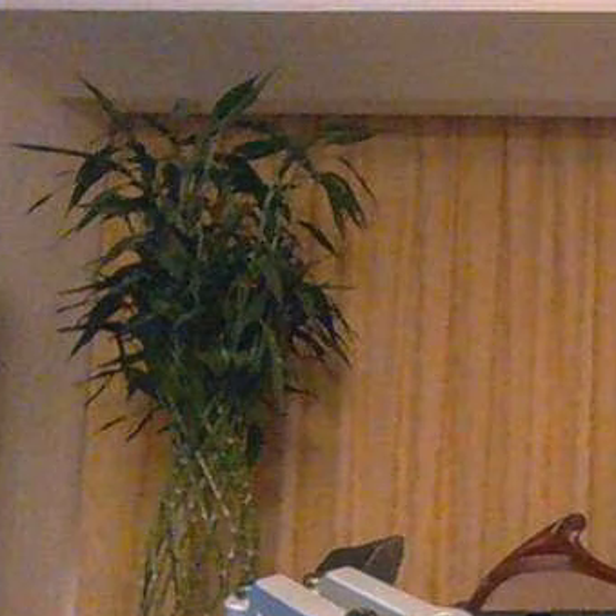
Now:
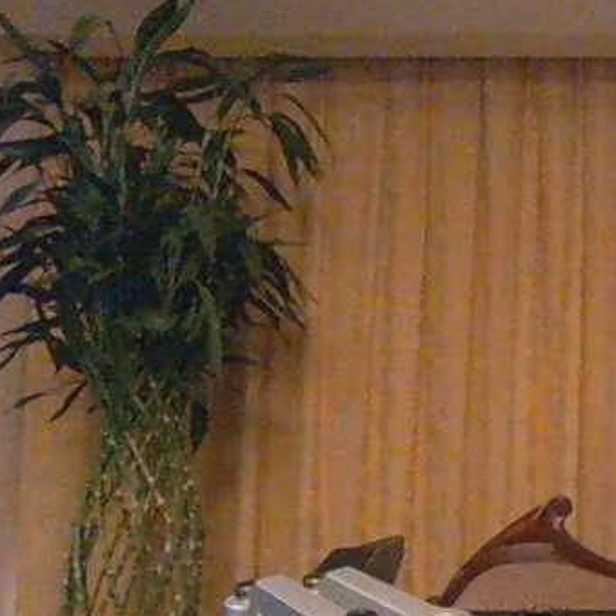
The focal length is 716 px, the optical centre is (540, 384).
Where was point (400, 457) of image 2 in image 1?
[427, 476]
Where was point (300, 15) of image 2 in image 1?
[347, 83]
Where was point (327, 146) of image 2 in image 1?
[371, 199]
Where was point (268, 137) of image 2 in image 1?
[318, 191]
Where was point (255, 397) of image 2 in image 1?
[298, 421]
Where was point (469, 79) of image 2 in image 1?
[494, 137]
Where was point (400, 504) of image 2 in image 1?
[427, 519]
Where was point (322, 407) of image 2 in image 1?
[357, 431]
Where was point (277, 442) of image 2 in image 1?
[315, 462]
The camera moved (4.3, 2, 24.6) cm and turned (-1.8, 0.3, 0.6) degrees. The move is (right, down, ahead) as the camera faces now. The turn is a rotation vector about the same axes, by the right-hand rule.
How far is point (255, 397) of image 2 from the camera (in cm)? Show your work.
In image 1: (298, 421)
Lens distortion: small
With the camera's turn undone = (298, 421) rotated by (1.8, -0.3, -0.6) degrees = (294, 401)
Parallax in x = 294 − 255 = 39 px
Pixels from centre = 294 − 540 = -246 px
Depth = (focal length × move right − pixels from centre × move ahead) ÷ parallax = (716 × 4.3 − (-246) × 24.6) ÷ 39 = (3078.8 − (-6051.6)) ÷ 39 = 9130.4 ÷ 39 = 234.1 cm
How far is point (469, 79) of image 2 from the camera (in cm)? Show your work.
In image 1: (494, 137)
Lens distortion: small
With the camera's turn undone = (494, 137) rotated by (1.8, -0.3, -0.6) degrees = (487, 112)
Parallax in y = 112 − 79 = 33 px
Pixels from centre = 112 − 384 = -272 px
Depth = (focal length × move down − pixels from centre × move ahead) ÷ parallax = (716 × 2 − (-272) × 24.6) ÷ 33 = (1432 − (-6691.2)) ÷ 33 = 8123.2 ÷ 33 = 246.2 cm
